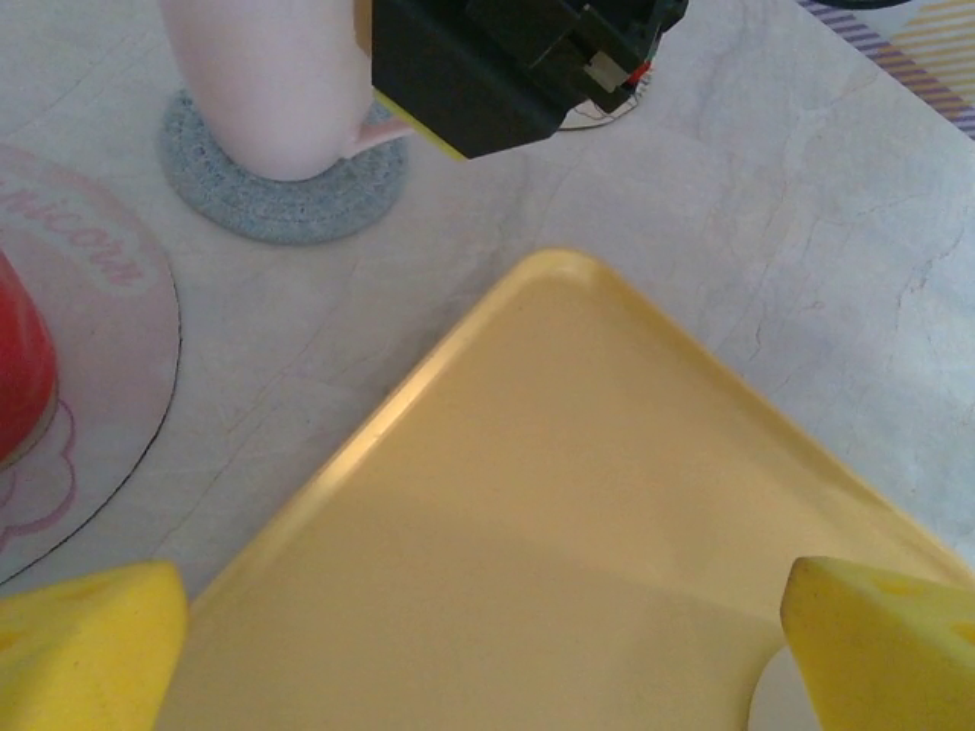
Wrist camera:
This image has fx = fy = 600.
With respect to the fingers, the pale cup located at (268, 76) is located on the left.
The forward distance from the fingertips along the gripper's axis to the grey coaster located at (287, 195) is 7.5 inches.
From the hand's current position, the yellow tray located at (579, 504) is to the right.
In the wrist camera image, the vertical offset of the grey coaster located at (287, 195) from the gripper's pointing line is 1.1 inches up.
With respect to the gripper tips, the lateral displacement of the grey coaster located at (287, 195) is 3.2 inches left.
